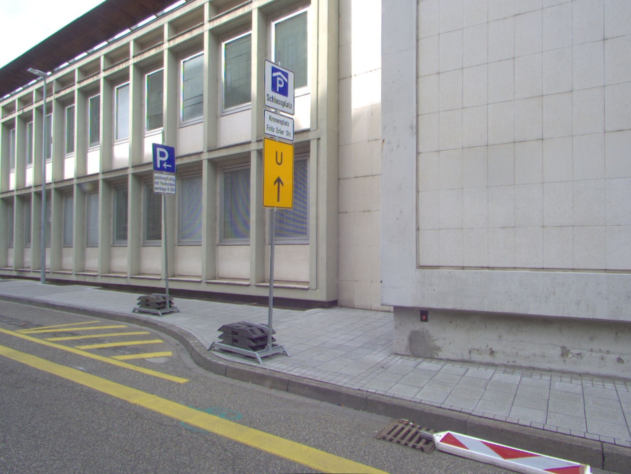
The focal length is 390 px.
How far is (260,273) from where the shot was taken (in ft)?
34.4

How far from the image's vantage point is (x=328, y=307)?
367 inches

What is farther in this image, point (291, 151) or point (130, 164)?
point (130, 164)

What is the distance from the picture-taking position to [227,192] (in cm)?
1186

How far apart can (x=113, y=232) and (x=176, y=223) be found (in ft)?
12.5

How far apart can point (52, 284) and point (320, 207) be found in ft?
42.0

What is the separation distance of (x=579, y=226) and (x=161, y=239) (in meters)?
13.2

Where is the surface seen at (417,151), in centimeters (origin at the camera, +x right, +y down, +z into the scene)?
(140, -113, 529)

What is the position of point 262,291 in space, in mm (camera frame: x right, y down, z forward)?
(-1384, 1380, 10199)

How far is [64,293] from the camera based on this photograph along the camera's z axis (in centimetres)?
1276

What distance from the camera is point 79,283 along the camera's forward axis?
1568 centimetres

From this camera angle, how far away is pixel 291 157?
5.52m

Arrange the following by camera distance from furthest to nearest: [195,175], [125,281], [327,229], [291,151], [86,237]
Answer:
[86,237] > [125,281] > [195,175] > [327,229] > [291,151]

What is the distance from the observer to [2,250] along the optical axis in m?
20.3

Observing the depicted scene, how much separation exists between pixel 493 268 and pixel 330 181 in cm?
511

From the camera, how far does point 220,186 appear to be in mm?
11706

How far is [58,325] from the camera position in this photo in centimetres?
818

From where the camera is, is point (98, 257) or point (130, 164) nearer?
point (130, 164)

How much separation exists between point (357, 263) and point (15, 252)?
64.2 ft

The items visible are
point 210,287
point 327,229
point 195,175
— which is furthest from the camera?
point 195,175

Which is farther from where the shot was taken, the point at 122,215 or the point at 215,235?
the point at 122,215

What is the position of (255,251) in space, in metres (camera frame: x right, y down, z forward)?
(-1.59, 0.36, 10.41)

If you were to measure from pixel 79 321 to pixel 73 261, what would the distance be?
363 inches
